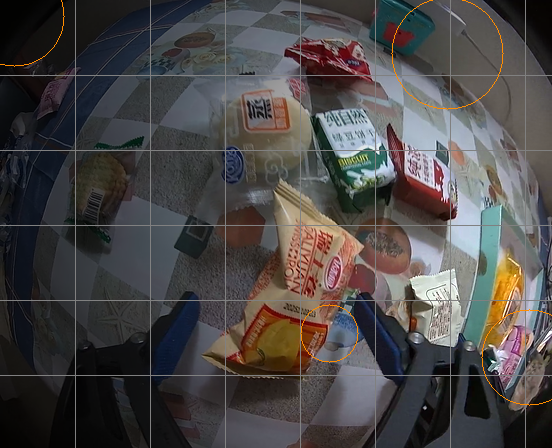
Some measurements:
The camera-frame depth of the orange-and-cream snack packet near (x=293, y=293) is 88 mm.
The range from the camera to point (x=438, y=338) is 119 mm.
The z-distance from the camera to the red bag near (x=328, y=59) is 117 mm.
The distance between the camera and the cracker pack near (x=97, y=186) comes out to 108 mm.
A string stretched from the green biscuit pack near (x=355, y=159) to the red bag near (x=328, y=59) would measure 90 mm.
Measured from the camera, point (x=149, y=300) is 122 mm away.
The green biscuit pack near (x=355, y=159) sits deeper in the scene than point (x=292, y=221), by 20 mm.
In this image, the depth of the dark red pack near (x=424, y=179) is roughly 122 mm.
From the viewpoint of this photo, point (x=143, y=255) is 125 mm away.
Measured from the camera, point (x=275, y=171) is 106 mm away.
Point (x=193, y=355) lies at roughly 120 mm from the camera.
